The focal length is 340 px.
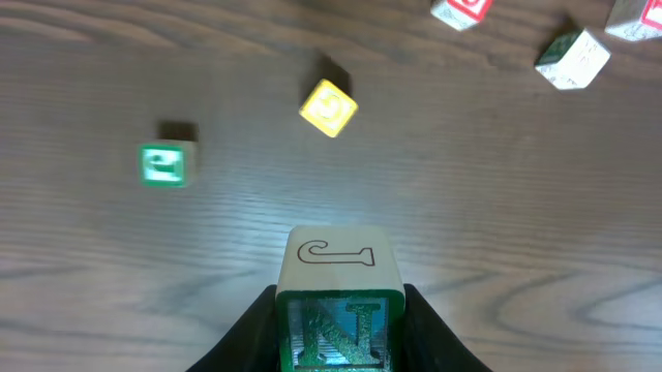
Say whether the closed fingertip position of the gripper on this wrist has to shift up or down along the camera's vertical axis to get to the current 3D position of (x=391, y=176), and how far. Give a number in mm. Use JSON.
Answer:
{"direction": "up", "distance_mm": 42}

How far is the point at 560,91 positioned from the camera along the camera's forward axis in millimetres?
277

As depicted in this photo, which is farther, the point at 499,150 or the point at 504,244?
the point at 504,244

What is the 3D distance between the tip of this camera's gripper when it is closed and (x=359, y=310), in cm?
2.1

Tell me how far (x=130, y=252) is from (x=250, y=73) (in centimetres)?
18.1

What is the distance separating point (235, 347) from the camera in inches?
2.48

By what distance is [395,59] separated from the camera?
0.262 m

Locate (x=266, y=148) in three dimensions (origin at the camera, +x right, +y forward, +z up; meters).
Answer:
(-0.054, 0.271, 0.031)

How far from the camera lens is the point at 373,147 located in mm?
277

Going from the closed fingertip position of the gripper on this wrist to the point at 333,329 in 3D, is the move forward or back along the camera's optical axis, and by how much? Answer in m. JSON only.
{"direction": "back", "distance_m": 0.018}

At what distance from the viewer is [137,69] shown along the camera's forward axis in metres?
0.249

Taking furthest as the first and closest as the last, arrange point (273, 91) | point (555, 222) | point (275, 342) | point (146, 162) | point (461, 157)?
point (555, 222), point (461, 157), point (273, 91), point (146, 162), point (275, 342)

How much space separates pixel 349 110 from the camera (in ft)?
0.787

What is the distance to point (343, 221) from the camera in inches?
11.44

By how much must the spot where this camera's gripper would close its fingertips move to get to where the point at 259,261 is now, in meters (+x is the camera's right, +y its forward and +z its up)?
(-0.064, 0.198, -0.032)

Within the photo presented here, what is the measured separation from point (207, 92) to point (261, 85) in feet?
0.136

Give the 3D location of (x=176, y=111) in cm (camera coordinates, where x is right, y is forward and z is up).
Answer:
(-12.1, 25.8, 5.8)

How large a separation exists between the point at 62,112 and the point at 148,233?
0.366ft

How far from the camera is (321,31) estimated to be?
0.829ft

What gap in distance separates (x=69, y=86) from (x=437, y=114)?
0.283 meters

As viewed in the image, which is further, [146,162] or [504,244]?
[504,244]

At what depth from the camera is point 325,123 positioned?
0.790ft

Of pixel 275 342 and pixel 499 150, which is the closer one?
pixel 275 342

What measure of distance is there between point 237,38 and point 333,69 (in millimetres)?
75

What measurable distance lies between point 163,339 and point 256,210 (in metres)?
0.152

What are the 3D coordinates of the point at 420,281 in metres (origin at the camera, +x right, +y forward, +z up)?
(0.080, 0.310, -0.088)

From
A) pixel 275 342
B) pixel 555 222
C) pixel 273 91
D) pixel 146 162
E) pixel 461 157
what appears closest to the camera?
pixel 275 342
